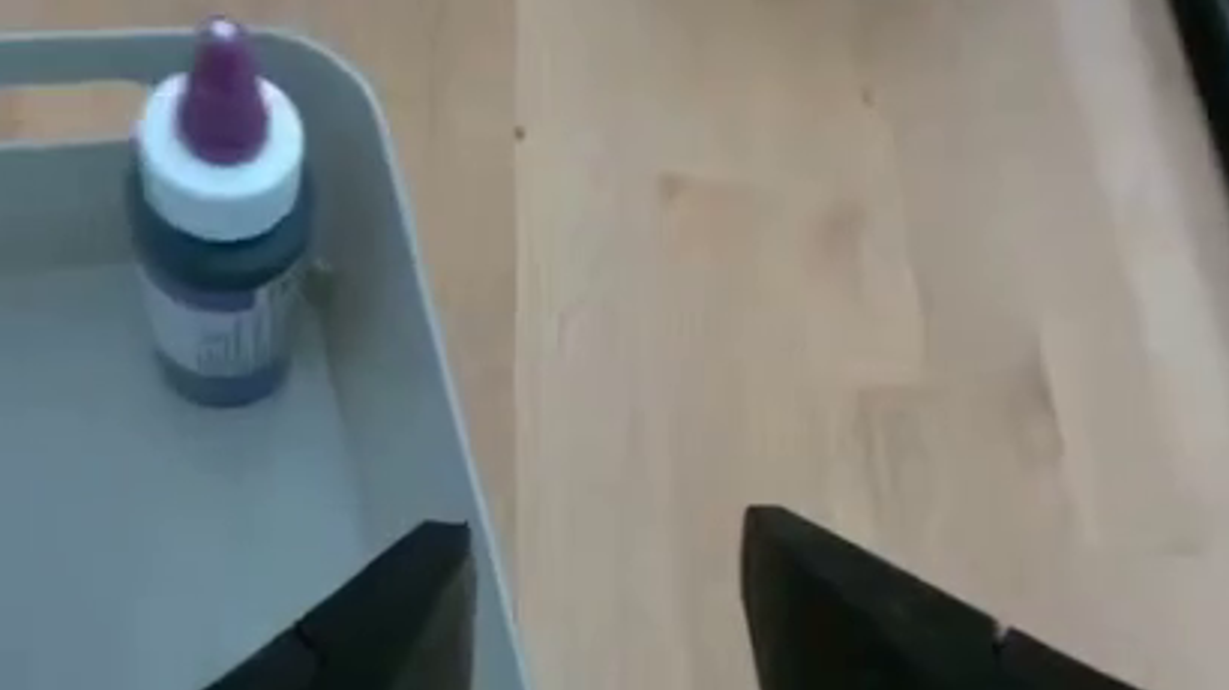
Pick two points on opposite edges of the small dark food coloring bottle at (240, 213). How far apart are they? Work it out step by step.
True size ≈ 3.3 cm
Endpoints: (130, 213), (310, 213)
Size in the image = 310 − 130 = 180 px
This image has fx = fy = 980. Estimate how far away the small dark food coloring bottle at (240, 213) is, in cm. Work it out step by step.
Depth = focal length × true size ÷ size in the image = 980 × 3.3 ÷ 180 = 18.0 cm
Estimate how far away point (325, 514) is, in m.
0.242
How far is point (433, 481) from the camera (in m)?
0.198
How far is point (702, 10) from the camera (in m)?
0.345
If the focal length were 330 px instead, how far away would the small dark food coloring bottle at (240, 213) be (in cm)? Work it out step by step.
Depth = focal length × true size ÷ size in the image = 330 × 3.3 ÷ 180 = 6.0 cm
